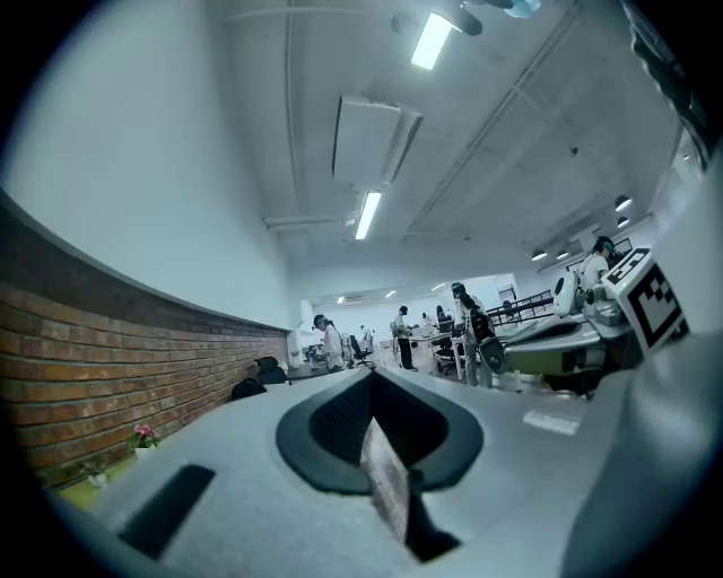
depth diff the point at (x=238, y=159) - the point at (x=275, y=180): -0.66 meters
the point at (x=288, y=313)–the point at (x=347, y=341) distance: 1.44 meters
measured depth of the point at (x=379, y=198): 2.12 meters
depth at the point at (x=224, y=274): 1.06 meters
